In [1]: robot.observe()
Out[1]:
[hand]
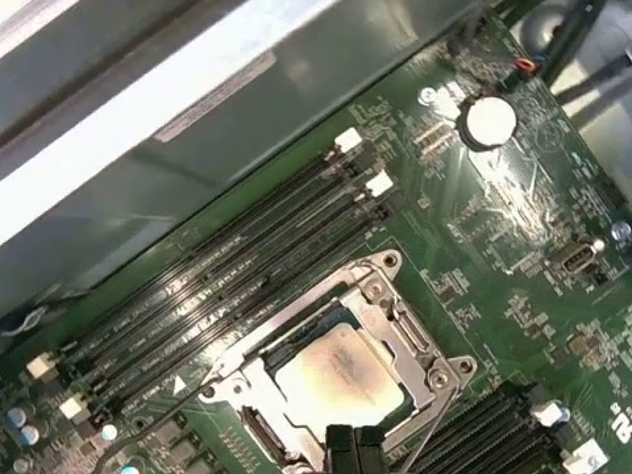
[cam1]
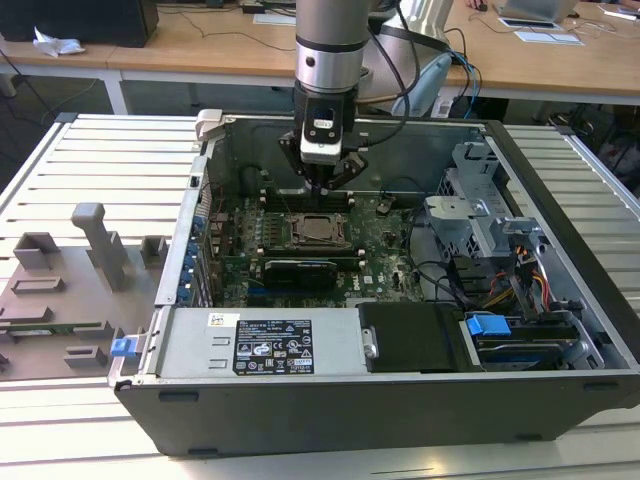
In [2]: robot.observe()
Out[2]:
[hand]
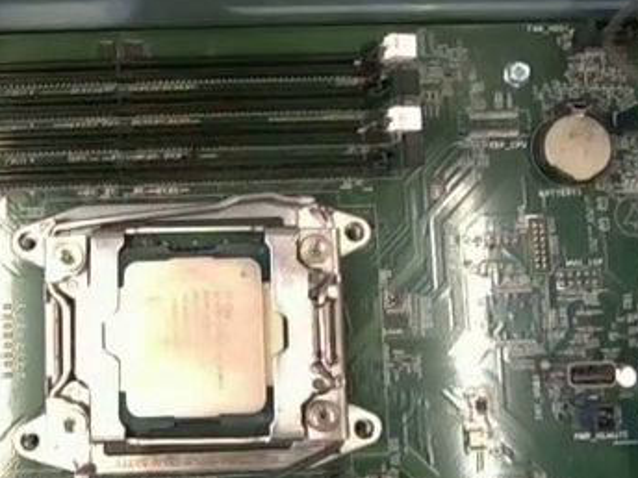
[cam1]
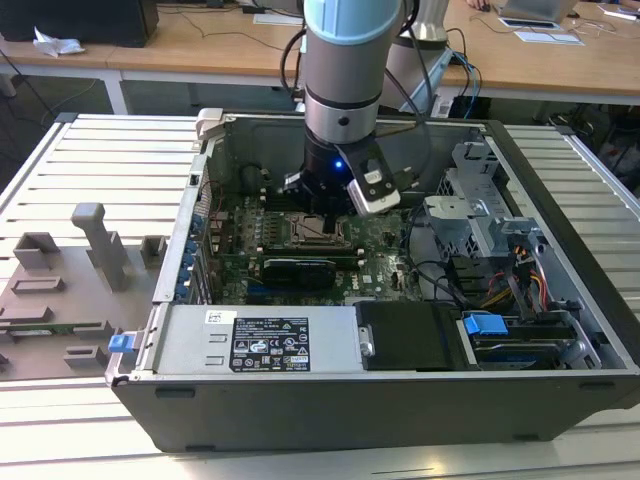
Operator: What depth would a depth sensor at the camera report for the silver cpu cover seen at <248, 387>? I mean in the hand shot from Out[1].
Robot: It's 0.213 metres away.
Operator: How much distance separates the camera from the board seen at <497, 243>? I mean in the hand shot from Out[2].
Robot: Depth: 0.225 metres.
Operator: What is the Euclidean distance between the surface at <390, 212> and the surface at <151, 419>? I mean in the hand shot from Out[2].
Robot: Roughly 0.091 metres in a straight line.
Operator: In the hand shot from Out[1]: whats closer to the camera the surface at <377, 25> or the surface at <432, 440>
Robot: The surface at <377, 25> is nearer.
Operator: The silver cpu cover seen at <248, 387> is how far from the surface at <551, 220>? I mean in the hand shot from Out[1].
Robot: About 0.145 metres.
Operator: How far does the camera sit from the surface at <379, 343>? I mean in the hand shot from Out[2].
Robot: About 0.217 metres from the camera.
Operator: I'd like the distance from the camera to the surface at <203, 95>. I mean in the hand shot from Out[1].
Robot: The surface at <203, 95> sits about 0.070 metres away.
